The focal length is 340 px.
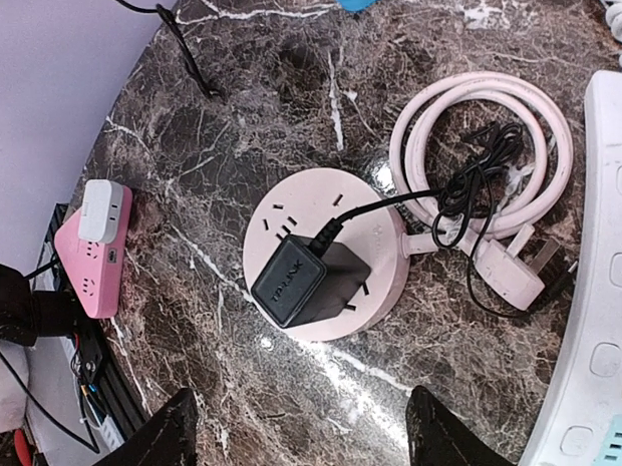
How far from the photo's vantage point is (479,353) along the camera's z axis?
168 mm

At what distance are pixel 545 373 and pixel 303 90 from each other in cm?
25.0

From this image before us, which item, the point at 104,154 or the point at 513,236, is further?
the point at 104,154

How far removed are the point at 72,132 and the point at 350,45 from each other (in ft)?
1.453

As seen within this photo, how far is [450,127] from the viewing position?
191mm

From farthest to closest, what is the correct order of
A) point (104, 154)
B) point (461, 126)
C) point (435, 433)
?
point (104, 154) > point (461, 126) > point (435, 433)

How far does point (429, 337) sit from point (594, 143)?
139mm

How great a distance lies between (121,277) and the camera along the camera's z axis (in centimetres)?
34.1

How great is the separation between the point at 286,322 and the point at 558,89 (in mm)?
202

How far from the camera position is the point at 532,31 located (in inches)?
6.54

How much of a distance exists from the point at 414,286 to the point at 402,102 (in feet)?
0.382

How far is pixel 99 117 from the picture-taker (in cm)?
44.2

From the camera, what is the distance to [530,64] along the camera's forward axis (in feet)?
0.548

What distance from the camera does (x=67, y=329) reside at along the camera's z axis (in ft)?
1.167

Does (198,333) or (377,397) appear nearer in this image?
(377,397)

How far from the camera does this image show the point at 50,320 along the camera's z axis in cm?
33.2

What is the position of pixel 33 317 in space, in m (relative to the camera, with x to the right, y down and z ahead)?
(-0.330, 0.101, 0.308)

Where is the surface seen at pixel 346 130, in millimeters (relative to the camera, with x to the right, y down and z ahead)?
(24, -69, 226)

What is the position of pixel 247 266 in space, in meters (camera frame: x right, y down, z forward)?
(-0.040, 0.021, 0.215)

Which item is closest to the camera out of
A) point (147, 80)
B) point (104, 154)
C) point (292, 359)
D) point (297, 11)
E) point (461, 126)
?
point (461, 126)

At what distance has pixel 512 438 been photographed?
0.487 ft

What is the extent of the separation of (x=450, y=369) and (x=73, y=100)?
1.828ft
